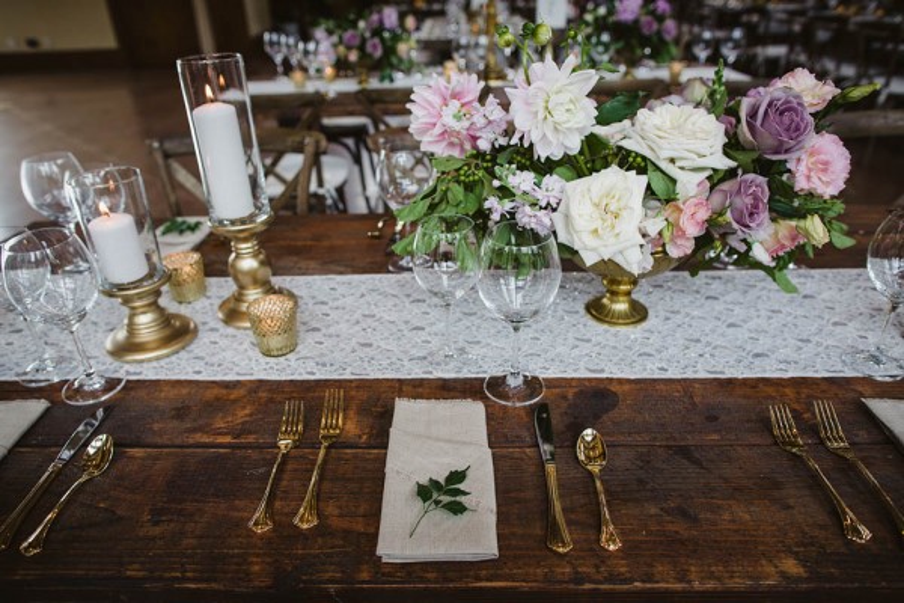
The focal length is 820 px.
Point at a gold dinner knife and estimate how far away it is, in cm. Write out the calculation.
Position in the image: (552, 483)
Opposite edges: (541, 404), (561, 552)
Size in the image = √((561 − 541)² + (552 − 404)²) = 149 px
Physical size ≈ 14.5 cm
Distance = focal length × physical size ÷ size in the image = 820 × 14.5 ÷ 149 = 79.8 cm
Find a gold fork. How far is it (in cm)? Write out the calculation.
Position in the image: (799, 449)
Opposite edges: (770, 406), (864, 541)
Size in the image = √((864 − 770)² + (541 − 406)²) = 165 px
Physical size ≈ 17.9 cm
Distance = focal length × physical size ÷ size in the image = 820 × 17.9 ÷ 165 = 89.0 cm
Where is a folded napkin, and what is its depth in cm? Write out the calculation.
Position in the image: (437, 457)
Opposite edges: (436, 560), (439, 400)
Size in the image = √((439 − 436)² + (560 − 400)²) = 160 px
Physical size ≈ 16.6 cm
Distance = focal length × physical size ÷ size in the image = 820 × 16.6 ÷ 160 = 85.1 cm
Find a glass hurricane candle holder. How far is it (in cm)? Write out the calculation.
Position in the image: (231, 171)
Opposite edges: (210, 56), (249, 327)
Size in the image = √((249 − 210)² + (327 − 56)²) = 274 px
Physical size ≈ 37.1 cm
Distance = focal length × physical size ÷ size in the image = 820 × 37.1 ÷ 274 = 111.0 cm
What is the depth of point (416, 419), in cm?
92.4
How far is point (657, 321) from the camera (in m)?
1.118
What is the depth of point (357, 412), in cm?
95.1
